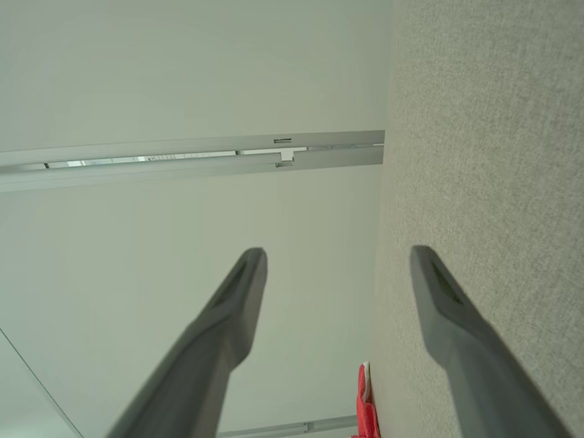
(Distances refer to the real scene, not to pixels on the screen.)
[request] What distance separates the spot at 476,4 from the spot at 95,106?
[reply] Around 681 mm.
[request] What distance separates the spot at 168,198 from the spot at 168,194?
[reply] Around 10 mm.
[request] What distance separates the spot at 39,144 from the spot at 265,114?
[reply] Around 433 mm.
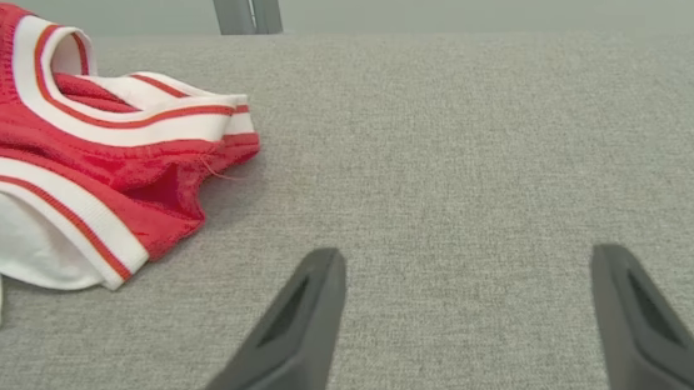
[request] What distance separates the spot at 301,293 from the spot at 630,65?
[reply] Around 333 mm.
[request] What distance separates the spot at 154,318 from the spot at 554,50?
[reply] Around 295 mm.
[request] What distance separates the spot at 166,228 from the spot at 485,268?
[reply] Around 118 mm.
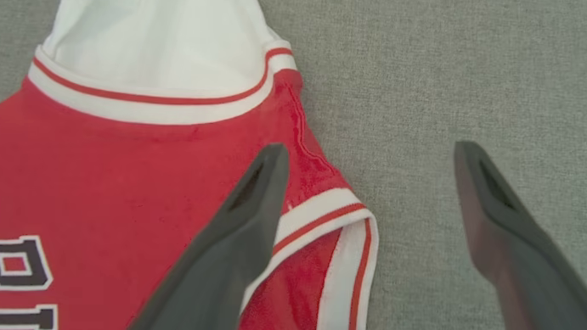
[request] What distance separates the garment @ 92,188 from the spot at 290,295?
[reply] Around 110 mm.
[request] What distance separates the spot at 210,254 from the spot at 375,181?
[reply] Around 144 mm.
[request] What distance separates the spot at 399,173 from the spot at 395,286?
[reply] Around 54 mm.
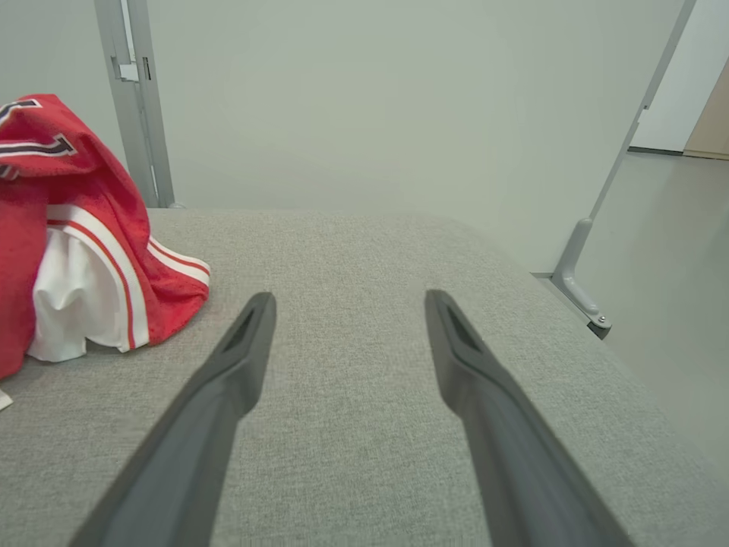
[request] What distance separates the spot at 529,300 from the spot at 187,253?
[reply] Around 329 mm.
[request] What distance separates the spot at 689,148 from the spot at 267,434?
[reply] Around 4372 mm.
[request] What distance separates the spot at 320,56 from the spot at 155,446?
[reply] Around 713 mm.
